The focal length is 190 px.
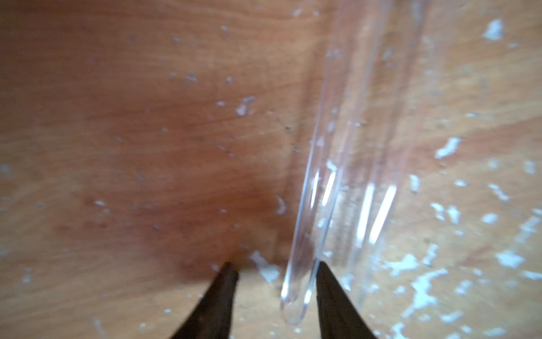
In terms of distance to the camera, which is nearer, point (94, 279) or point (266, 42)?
point (266, 42)

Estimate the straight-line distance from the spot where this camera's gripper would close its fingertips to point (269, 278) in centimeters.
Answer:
0.7

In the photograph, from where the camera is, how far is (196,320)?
6.3cm

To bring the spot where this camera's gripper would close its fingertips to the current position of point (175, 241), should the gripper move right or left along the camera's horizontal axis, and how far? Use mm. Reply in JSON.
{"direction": "left", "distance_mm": 46}

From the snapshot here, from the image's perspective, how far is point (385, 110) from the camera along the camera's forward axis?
3.15 inches

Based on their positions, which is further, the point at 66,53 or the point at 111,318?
the point at 111,318

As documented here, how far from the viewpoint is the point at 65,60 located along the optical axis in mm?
65

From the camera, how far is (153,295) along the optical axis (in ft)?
0.314

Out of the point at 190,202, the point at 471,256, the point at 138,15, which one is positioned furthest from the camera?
the point at 471,256

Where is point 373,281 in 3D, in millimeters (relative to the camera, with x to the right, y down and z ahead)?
(55, 61, 106)

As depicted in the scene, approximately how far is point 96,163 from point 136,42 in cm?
4.6

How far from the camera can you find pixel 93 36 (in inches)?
2.52

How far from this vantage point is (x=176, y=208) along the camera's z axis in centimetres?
8.4

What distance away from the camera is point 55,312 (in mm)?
94

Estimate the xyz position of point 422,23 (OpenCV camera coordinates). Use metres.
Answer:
(0.056, -0.050, 0.072)

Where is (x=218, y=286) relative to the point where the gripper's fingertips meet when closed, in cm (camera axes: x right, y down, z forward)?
(-2.3, -0.2, -1.6)

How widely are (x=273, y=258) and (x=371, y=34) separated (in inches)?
3.94

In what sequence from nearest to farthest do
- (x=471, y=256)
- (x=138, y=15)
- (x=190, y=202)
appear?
(x=138, y=15)
(x=190, y=202)
(x=471, y=256)

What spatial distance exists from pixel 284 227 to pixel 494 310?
0.152 meters

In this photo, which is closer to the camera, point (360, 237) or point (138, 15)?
point (138, 15)

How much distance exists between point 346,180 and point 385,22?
0.059 meters

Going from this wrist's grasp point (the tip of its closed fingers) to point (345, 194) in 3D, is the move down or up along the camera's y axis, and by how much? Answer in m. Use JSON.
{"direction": "up", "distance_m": 0.037}

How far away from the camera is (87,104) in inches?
2.74

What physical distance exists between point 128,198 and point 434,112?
13.6cm

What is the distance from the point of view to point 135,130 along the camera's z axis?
7.4 cm

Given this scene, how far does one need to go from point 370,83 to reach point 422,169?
47 mm

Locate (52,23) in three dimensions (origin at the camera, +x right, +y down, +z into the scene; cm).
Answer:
(-7.3, -4.3, 6.2)
